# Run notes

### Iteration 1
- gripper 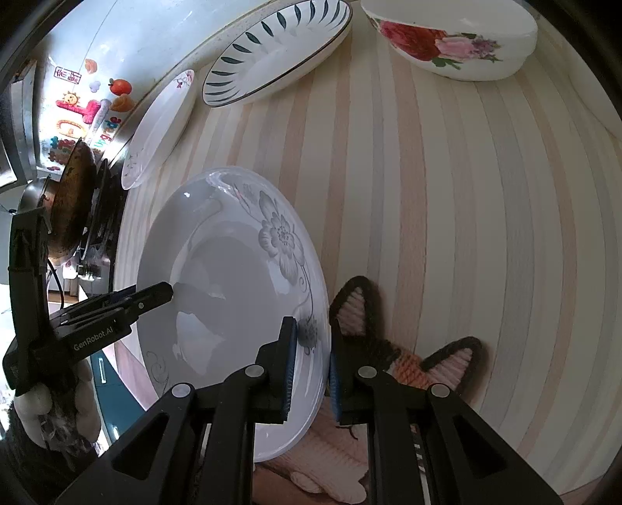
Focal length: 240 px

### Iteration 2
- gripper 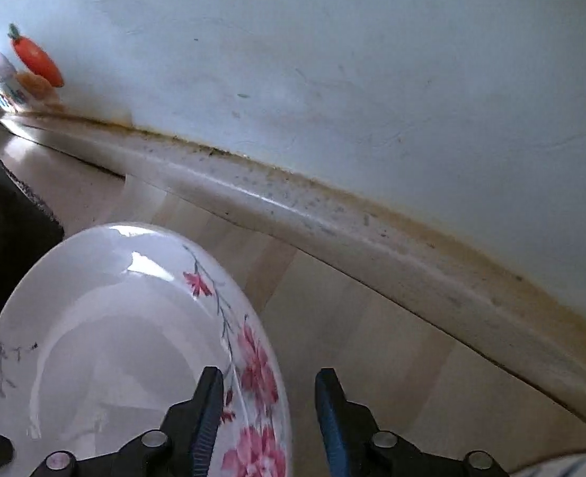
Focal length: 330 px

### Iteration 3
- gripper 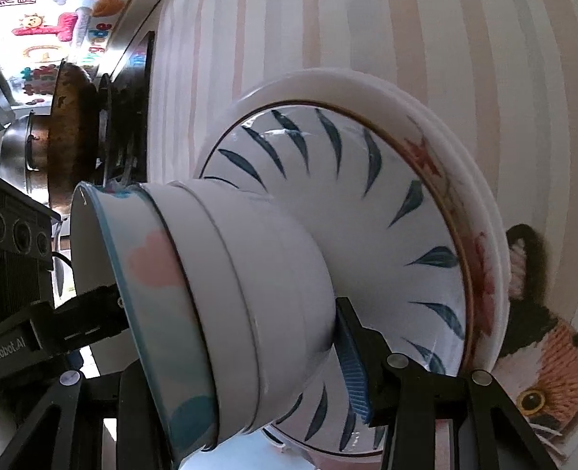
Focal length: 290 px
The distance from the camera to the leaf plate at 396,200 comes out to 10.5cm.
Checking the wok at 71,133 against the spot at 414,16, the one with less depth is the spot at 414,16.
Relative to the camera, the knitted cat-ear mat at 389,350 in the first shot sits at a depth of 11.9cm.
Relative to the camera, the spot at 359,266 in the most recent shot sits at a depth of 12.1cm.
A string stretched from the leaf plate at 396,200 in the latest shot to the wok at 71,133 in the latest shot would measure 45.3cm.
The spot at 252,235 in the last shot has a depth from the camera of 9.9cm.
